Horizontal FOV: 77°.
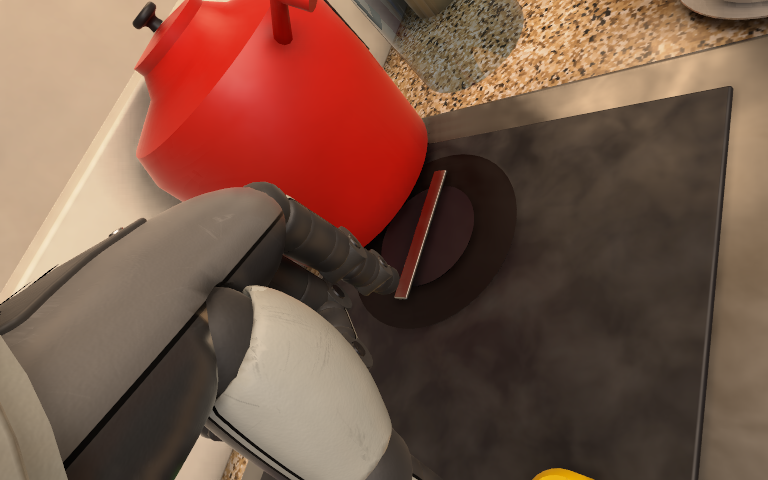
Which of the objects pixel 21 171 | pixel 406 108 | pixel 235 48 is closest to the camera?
pixel 235 48

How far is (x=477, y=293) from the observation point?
0.407 metres

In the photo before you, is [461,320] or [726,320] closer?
[726,320]

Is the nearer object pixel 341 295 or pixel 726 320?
pixel 341 295

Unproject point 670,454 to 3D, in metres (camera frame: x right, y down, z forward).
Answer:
(0.162, 0.121, 0.274)

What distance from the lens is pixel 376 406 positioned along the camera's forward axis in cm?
8.6

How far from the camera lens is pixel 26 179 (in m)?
0.836

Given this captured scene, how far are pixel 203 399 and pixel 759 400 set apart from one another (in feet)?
1.012

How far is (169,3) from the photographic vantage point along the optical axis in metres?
1.013

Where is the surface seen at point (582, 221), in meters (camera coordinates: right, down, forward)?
(0.154, -0.014, 0.377)

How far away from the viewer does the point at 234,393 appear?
0.237ft

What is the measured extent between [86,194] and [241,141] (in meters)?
0.187

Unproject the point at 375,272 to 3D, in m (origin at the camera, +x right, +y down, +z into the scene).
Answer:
(-0.003, 0.011, 0.164)

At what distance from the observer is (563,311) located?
353 mm

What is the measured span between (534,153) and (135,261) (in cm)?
41.5

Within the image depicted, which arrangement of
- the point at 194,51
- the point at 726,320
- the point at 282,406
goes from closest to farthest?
1. the point at 282,406
2. the point at 726,320
3. the point at 194,51

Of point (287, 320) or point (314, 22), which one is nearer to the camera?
point (287, 320)

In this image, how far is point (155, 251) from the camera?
0.244 feet

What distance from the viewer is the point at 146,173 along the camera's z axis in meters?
0.510

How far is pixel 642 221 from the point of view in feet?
1.135

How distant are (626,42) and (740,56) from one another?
133 millimetres

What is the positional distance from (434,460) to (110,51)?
3.144 feet

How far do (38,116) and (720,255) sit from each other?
1007 millimetres
